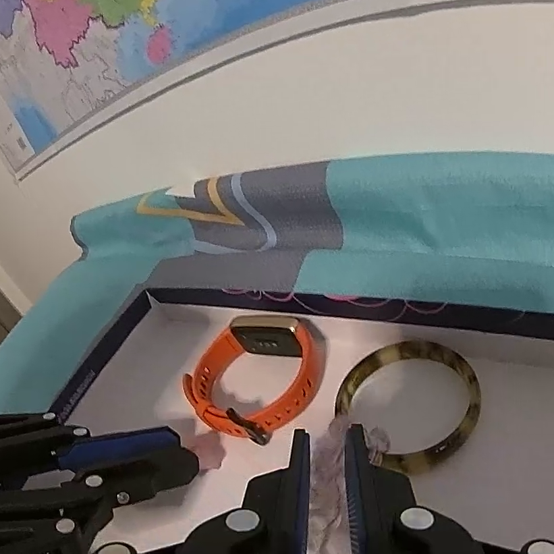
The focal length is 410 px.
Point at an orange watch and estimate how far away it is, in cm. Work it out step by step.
Location: (258, 333)
Edges: (213, 429), (303, 323)
Size in pixels = √((303 - 213)² + (429 - 323)²) = 139 px
Real size ≈ 6.5 cm
Distance from the camera = focal length × real size / size in pixels = 410 × 6.5 / 139 = 19.2 cm
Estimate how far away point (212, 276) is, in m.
0.296
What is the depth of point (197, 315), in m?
0.257
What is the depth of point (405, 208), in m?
0.253
